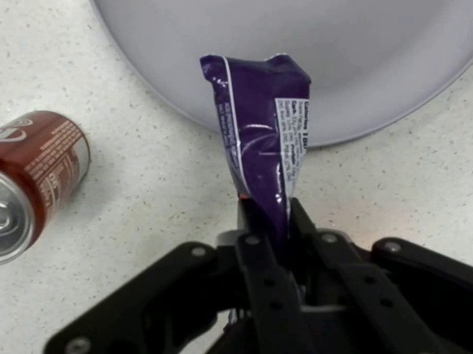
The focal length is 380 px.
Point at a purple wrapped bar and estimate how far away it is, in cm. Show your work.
Position in the image: (257, 120)
Endpoints: (226, 155), (307, 132)
Size in the image = √((307 - 226)² + (155 - 132)²) = 84 px
Actual size ≈ 3.3 cm
Depth = focal length · actual size / size in the image = 380 · 3.3 / 84 = 14.9 cm
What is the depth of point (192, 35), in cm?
23.9
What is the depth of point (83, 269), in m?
0.31
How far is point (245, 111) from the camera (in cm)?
14.2
